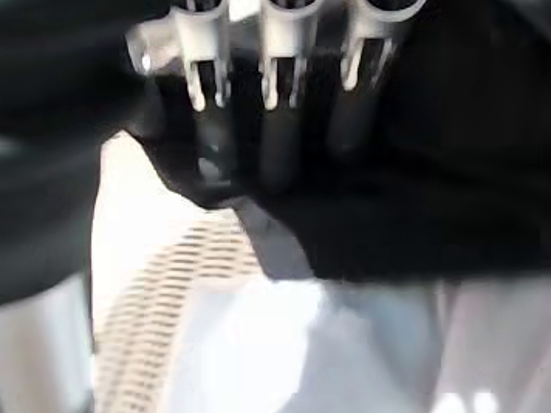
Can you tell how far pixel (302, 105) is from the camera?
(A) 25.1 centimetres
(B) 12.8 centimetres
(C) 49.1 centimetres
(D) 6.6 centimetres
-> (B)
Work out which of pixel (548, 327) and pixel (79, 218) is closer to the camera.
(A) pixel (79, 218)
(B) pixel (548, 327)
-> (A)
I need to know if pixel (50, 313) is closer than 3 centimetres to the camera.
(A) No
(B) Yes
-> (A)
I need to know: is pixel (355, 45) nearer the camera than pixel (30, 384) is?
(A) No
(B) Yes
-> (A)
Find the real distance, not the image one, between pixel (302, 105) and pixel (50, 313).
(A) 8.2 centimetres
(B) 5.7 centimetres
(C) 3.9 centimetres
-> (A)
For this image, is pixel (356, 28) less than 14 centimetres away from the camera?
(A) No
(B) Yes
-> (B)
